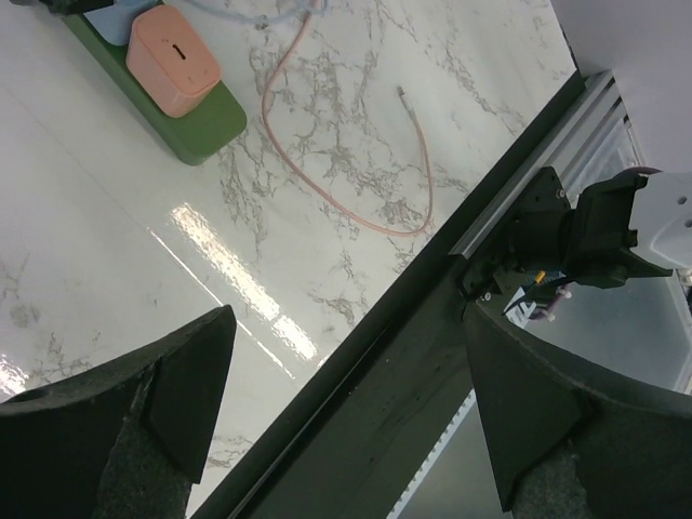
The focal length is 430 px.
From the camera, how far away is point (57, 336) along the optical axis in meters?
0.24

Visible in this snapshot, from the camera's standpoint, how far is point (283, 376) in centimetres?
32.4

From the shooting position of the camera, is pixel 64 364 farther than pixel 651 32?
No

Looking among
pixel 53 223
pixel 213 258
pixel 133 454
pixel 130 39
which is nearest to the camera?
pixel 133 454

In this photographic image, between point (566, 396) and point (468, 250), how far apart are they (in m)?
0.36

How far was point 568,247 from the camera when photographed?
38.6 cm

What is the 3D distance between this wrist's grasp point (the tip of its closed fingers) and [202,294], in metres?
0.17

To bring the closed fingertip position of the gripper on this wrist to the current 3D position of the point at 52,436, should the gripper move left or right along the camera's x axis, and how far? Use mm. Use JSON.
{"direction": "left", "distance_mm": 40}

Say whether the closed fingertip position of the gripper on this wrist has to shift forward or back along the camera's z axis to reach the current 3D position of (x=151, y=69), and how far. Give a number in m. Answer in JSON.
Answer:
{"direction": "forward", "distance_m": 0.062}

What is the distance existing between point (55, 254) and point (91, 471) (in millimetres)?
222

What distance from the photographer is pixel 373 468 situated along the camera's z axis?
0.37 m

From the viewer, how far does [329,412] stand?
1.140 feet

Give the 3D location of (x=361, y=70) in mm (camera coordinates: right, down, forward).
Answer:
(8, -160, 354)

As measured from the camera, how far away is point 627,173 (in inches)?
14.56

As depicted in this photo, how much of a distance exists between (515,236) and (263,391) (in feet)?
0.96

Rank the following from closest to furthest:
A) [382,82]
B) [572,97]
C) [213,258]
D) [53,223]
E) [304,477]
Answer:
[53,223] → [213,258] → [304,477] → [382,82] → [572,97]

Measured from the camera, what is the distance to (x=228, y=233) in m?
0.30

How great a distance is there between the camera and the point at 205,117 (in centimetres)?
25.7

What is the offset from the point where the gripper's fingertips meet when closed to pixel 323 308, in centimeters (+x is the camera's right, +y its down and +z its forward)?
(-2.1, 1.9, 19.2)

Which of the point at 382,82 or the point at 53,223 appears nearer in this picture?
the point at 53,223

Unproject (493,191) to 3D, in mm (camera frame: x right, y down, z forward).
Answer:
(155, -76, 464)

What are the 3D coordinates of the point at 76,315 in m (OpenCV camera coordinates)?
(-0.164, 0.032, 0.249)

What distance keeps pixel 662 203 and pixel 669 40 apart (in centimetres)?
34.6

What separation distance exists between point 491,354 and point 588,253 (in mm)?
288

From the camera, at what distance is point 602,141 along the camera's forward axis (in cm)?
56.4

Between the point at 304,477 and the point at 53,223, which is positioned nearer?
the point at 53,223

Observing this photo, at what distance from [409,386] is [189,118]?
0.932 feet
